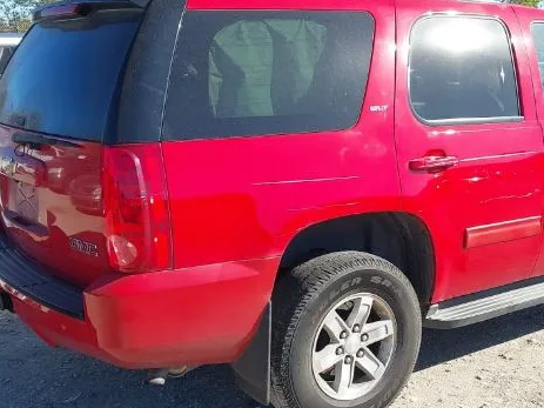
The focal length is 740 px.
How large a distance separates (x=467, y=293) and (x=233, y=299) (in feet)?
4.40

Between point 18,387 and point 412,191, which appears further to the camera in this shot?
point 18,387

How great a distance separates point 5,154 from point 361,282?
1.71 metres

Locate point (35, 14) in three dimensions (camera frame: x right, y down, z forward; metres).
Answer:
(-1.11, -0.90, 3.64)

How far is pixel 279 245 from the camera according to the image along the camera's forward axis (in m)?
2.98

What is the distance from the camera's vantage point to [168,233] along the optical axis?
2770mm

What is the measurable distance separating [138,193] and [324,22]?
115 centimetres

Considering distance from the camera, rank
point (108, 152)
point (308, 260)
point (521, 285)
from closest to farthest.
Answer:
1. point (108, 152)
2. point (308, 260)
3. point (521, 285)

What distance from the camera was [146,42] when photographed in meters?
2.84

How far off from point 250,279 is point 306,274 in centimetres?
28

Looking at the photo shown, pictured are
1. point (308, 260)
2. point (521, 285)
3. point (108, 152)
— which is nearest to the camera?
point (108, 152)

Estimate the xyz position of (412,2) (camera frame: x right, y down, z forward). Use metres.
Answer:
(0.67, -0.95, 3.45)

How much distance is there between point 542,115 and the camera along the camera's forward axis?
374 centimetres

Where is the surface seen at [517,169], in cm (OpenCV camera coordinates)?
(123, -17, 359)

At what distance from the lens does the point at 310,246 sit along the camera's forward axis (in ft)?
11.0

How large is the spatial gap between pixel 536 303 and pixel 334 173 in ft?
4.81

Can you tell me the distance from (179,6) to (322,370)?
1.64 m

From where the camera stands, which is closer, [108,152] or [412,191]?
[108,152]

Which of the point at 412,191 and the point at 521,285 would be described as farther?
the point at 521,285

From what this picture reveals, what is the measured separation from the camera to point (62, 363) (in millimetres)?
4215

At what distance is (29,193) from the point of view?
3.30m

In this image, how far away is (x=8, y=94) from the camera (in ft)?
12.2

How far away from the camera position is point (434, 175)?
131 inches
